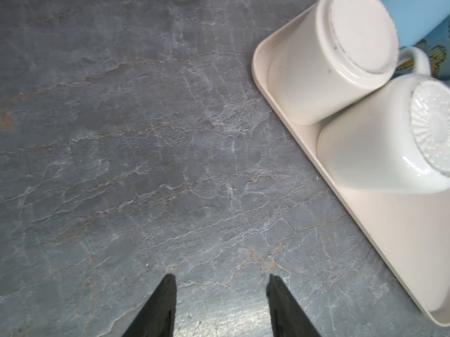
1. Before grasping the mug @ (335, 61), does the gripper need to go left?
no
2. Check the distance from my fingertips to the tray @ (430, 237). I need it in cm.
around 31.4 cm
3. Tell me the up/down offset of the mug @ (335, 61) relative to the end effector's line of sight in the wrist image. I need it in cm.
9.2 cm up
4. How far past the fingertips, in the pointing direction, is the mug @ (335, 61)? I need it in cm.
around 9.6 cm
